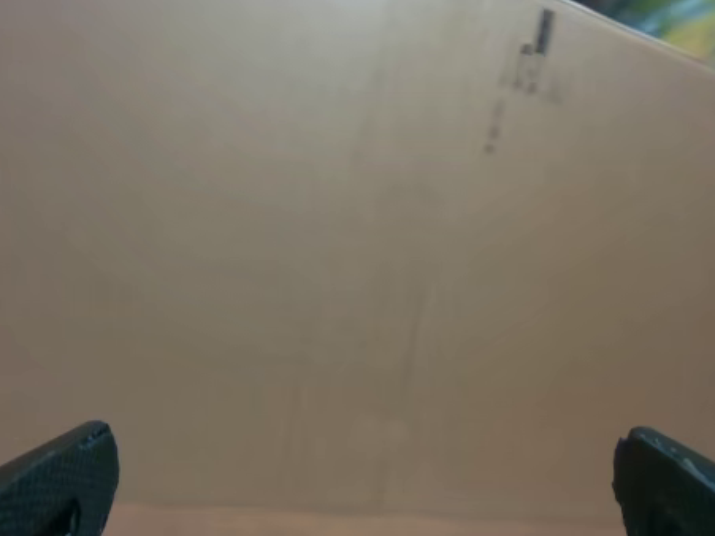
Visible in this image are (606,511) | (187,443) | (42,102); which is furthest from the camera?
(606,511)

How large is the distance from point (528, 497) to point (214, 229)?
0.594 meters

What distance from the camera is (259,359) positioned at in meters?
0.633

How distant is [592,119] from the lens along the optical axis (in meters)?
0.727

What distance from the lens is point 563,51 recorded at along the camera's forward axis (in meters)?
0.703

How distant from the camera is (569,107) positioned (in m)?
0.715

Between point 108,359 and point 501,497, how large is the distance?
568mm

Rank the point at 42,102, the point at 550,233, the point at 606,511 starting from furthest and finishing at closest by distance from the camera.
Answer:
the point at 606,511
the point at 550,233
the point at 42,102

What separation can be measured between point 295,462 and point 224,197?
34.1 cm

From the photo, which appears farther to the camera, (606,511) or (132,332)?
(606,511)

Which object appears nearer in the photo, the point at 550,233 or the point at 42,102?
the point at 42,102

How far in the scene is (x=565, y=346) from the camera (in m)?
0.757

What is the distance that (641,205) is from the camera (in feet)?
2.519

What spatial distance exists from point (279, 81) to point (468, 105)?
246 millimetres

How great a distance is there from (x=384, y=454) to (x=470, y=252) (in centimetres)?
29.5

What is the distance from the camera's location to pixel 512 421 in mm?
744

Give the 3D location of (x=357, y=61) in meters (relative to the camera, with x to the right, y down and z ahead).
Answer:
(0.000, -0.252, 0.626)

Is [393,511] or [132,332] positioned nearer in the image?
[132,332]

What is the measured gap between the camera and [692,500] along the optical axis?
7.2cm

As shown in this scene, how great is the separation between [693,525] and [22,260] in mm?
629

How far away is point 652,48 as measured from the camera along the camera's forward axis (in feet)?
2.452

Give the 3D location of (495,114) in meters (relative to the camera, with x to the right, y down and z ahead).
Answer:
(0.185, -0.205, 0.685)

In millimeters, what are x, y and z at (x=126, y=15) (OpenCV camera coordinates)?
(-248, -271, 553)
